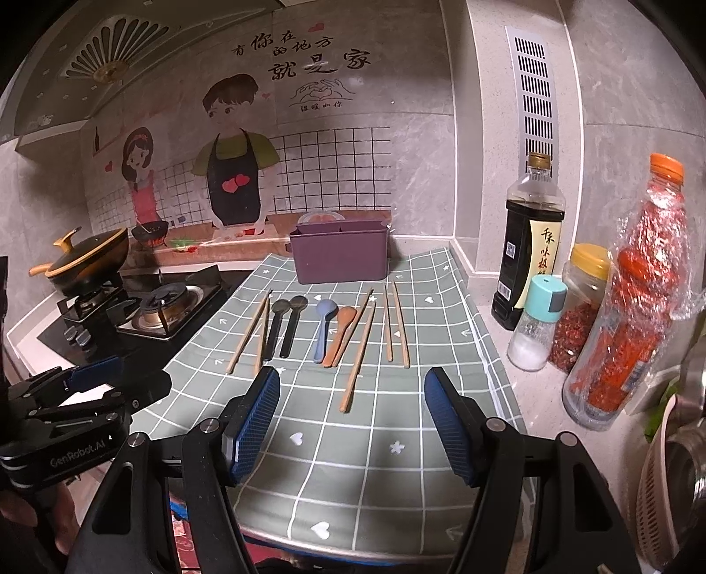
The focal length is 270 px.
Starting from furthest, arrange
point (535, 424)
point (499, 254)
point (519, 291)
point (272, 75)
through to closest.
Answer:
point (272, 75)
point (499, 254)
point (519, 291)
point (535, 424)

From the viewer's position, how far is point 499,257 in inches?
16.09

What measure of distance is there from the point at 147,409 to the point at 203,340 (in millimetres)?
156

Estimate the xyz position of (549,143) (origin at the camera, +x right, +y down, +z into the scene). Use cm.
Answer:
(31.3, -24.8, 29.2)

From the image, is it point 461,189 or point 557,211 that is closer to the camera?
point 557,211

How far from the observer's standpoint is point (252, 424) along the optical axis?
0.263ft

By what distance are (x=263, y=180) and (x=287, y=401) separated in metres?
0.530

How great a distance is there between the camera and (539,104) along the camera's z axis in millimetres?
263

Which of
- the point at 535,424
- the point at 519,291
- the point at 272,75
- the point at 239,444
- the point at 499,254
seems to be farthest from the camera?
the point at 272,75

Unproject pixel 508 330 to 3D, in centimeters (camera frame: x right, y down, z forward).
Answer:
(24.4, 4.8, 37.1)

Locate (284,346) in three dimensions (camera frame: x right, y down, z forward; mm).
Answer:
(-96, 67, 375)

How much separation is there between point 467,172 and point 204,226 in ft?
2.252

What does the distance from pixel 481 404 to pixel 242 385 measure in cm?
28.3

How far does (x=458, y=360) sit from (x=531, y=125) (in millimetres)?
379

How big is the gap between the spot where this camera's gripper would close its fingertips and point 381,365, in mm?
214

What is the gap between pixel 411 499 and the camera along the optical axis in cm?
17.3

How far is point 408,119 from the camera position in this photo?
479 mm

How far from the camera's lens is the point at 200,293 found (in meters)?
0.525

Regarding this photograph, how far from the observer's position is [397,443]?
228mm

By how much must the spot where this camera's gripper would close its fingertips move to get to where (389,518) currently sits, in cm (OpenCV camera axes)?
(2.8, 13.3, 3.0)

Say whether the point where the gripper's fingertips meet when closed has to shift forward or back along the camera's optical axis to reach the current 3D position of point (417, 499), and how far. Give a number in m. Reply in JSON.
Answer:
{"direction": "forward", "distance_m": 0.043}

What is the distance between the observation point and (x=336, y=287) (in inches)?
20.91

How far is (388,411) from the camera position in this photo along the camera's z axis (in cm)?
26.6

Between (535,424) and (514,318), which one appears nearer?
(535,424)

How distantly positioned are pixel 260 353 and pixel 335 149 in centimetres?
45.6

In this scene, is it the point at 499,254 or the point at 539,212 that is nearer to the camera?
the point at 539,212

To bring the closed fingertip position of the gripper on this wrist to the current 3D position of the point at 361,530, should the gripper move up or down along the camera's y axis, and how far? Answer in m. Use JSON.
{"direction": "down", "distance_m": 0.138}
